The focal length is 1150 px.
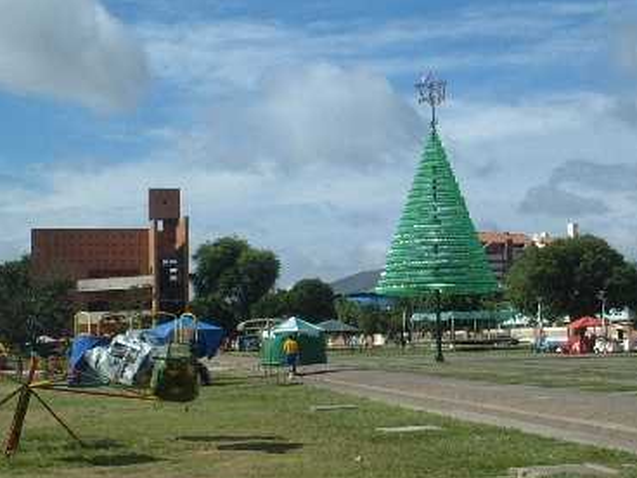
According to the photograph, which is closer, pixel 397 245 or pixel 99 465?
pixel 99 465

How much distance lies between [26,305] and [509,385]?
1608 centimetres

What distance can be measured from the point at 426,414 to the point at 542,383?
12.5m

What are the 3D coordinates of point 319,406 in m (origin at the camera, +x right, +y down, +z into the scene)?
(0.03, 3.99, 27.65)

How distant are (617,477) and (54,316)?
1433 inches

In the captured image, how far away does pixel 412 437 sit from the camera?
18.8m

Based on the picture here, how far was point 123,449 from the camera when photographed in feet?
60.9

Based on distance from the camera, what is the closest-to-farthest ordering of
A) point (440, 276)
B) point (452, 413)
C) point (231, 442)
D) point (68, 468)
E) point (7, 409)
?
point (68, 468), point (231, 442), point (452, 413), point (7, 409), point (440, 276)

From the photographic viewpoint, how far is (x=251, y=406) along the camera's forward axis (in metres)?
28.7

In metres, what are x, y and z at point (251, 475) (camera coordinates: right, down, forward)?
(-0.84, 2.99, 14.69)

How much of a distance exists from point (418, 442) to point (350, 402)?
10863mm

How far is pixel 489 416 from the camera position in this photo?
75.8 feet

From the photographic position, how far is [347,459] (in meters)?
16.1

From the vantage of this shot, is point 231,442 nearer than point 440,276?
Yes

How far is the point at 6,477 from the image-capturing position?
49.4ft

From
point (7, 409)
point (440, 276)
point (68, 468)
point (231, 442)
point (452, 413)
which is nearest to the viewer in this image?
point (68, 468)

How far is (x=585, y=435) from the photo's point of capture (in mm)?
18494

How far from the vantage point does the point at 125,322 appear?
88.0 feet

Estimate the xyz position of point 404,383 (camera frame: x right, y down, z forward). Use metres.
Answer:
(2.86, 4.81, 38.30)

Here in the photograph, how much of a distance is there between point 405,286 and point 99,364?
5366 centimetres

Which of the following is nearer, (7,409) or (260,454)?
(260,454)

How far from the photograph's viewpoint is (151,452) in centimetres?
1804

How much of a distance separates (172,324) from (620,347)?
180 ft
